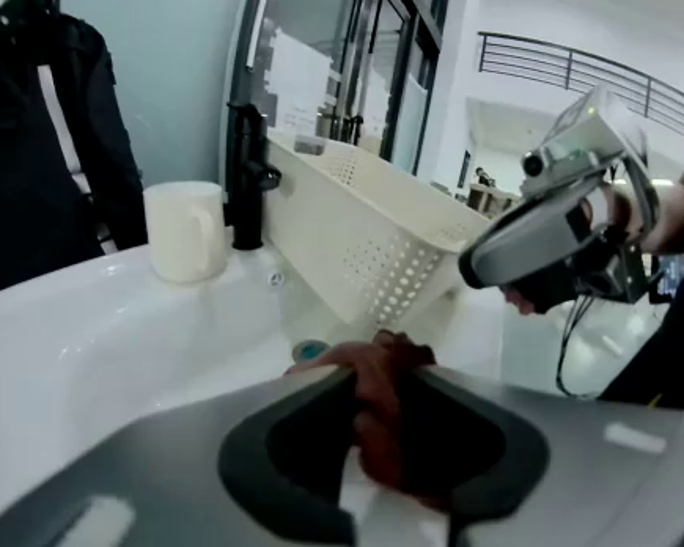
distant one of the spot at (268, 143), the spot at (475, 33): The spot at (475, 33).
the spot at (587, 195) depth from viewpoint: 9.0 cm.
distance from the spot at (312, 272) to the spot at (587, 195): 26.6 cm.
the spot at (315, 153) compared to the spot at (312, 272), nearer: The spot at (312, 272).
